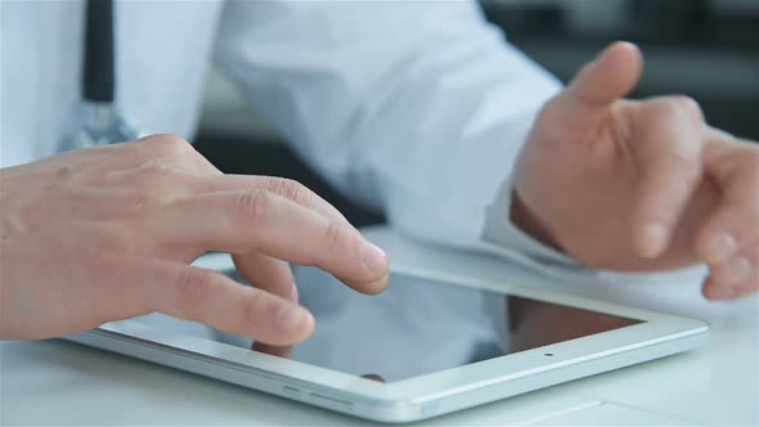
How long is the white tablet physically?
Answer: 25.0 centimeters end to end.
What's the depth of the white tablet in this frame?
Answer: Somewhere near 64.7 centimeters.
